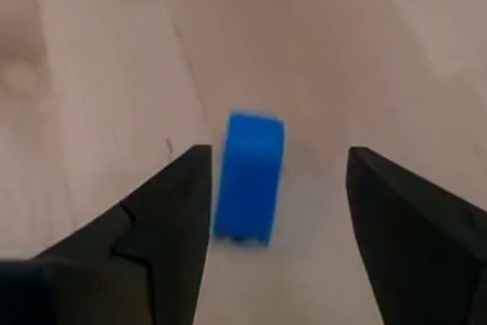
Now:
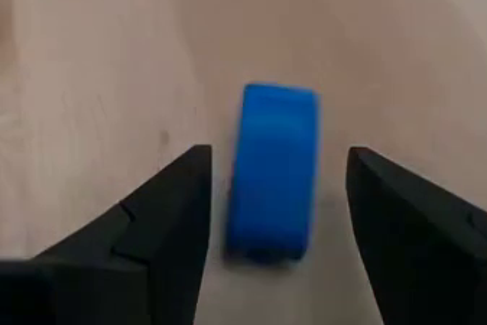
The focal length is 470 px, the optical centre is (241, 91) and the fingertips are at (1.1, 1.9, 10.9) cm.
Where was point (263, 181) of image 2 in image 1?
[240, 193]
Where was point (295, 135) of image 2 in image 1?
[265, 155]
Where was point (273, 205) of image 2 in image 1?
[248, 209]
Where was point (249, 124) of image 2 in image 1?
[232, 146]
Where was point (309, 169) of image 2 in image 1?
[275, 181]
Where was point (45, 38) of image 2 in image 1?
[73, 62]
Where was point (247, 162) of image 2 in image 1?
[229, 178]
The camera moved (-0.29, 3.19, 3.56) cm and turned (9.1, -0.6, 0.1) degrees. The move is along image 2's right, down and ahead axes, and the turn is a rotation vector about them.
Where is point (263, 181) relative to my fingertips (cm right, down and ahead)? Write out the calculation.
Same point in image 1: (240, 193)
Lens distortion: small
Corrected for the turn = (240, 193) rotated by (-9.1, 0.6, -0.1) degrees = (245, 275)
Parallax in y = 275 - 181 = 94 px
Pixels from centre = 275 - 91 = 184 px
Depth = (focal length * move down - pixels from centre * move ahead) / parallax = (470 * 3.19 - 184 * 3.56) / 94 = (1499.3 - 655.04) / 94 = 844.26 / 94 = 9.0 cm
Right of the camera = (x - centre x) * depth / focal length = (263 - 241) * 9.0 / 470 = 0.4 cm
Down from the camera = (y - centre y) * depth / focal length = (181 - 91) * 9.0 / 470 = 1.7 cm
Offset = (right, down, depth) - fingertips = (0.4, 1.7, 9.0) - (1.1, 1.9, 10.9) = (-0.7, -0.2, -1.9) cm
Is that point where the fingertips would close? yes
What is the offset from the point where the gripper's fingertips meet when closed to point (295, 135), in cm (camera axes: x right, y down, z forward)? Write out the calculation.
Same point in image 1: (265, 155)
Lens distortion: small
Corrected for the turn = (265, 155) rotated by (-9.1, 0.6, -0.1) degrees = (271, 233)
Parallax in y = 233 - 135 = 98 px
Pixels from centre = 233 - 91 = 142 px
Depth = (focal length * move down - pixels from centre * move ahead) / parallax = (470 * 3.19 - 142 * 3.56) / 98 = (1499.3 - 505.52) / 98 = 993.78 / 98 = 10.1 cm
Right of the camera = (x - centre x) * depth / focal length = (295 - 241) * 10.1 / 470 = 1.2 cm
Down from the camera = (y - centre y) * depth / focal length = (135 - 91) * 10.1 / 470 = 0.9 cm
Offset = (right, down, depth) - fingertips = (1.2, 0.9, 10.1) - (1.1, 1.9, 10.9) = (0.1, -1.0, -0.8) cm
Is that point where the fingertips would close? maybe
